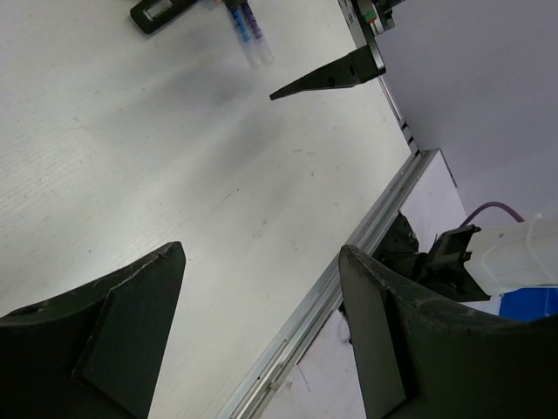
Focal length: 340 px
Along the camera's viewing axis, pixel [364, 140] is 51 cm out.
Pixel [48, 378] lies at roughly 6 cm from the camera.
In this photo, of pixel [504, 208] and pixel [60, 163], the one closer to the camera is pixel [60, 163].
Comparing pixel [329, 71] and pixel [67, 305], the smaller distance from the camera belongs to pixel [67, 305].
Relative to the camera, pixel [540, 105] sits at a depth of 51 cm.
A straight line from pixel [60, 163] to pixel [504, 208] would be 70 cm long.
